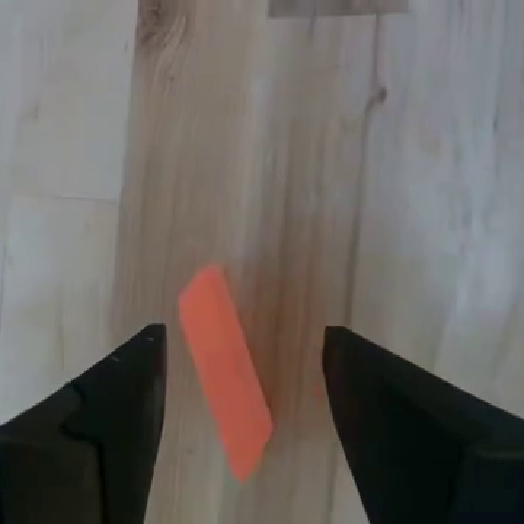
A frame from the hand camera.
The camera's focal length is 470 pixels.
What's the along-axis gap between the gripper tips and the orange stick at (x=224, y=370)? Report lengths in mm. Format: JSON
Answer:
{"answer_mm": 32}
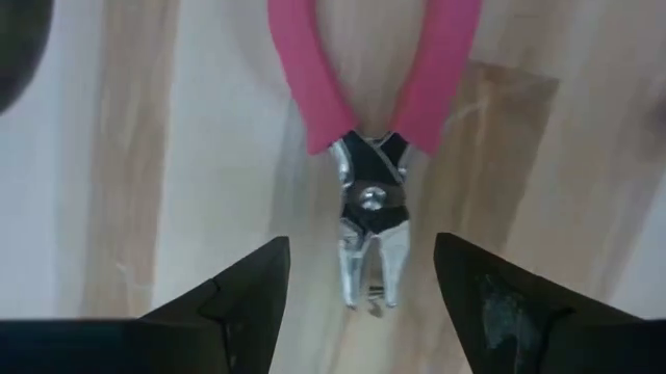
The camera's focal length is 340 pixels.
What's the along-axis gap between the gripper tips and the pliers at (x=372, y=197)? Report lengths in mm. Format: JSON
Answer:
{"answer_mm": 7}
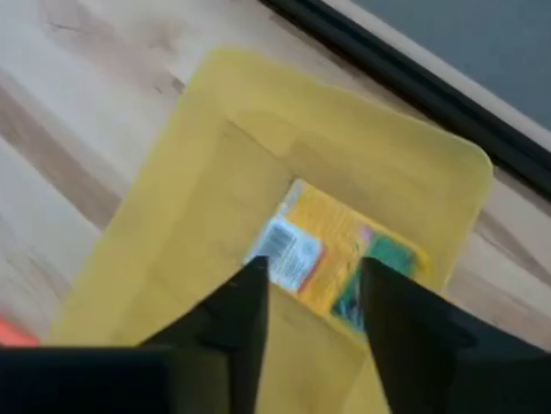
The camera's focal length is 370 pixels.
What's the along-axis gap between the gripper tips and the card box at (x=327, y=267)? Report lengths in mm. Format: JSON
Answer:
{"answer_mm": 130}
